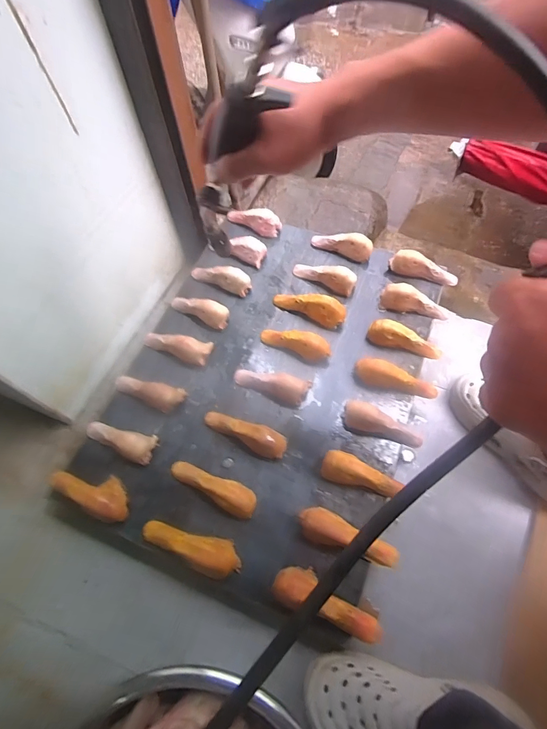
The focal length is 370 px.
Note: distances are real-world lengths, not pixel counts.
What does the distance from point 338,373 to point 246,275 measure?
10.81 inches

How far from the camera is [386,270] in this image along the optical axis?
0.796 meters

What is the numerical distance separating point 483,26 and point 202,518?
1.961 feet

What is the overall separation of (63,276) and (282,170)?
0.450 m

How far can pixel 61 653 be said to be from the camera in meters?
0.553

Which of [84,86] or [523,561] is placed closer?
[84,86]

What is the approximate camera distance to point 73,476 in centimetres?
61.3

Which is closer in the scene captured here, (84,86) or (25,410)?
(84,86)

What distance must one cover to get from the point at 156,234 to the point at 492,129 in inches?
24.91

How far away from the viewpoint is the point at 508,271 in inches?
41.42

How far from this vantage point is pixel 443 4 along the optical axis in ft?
0.599

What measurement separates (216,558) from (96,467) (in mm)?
263

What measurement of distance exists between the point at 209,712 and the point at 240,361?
503mm

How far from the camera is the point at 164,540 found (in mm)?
544

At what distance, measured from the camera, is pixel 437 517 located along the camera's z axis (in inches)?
25.42

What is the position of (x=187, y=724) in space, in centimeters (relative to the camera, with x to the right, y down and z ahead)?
(-10.9, 45.3, 46.7)

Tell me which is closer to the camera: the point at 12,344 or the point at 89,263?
the point at 12,344

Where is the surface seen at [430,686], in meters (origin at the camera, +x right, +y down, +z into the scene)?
(0.209, 0.430, 0.495)

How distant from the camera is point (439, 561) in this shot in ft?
2.000

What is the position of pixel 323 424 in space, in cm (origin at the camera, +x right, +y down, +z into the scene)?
(8.6, 10.3, 64.0)

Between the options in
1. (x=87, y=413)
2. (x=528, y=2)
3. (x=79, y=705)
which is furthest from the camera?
(x=87, y=413)

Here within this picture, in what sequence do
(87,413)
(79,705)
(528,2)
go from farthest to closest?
(87,413), (79,705), (528,2)

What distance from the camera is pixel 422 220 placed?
66.50 inches
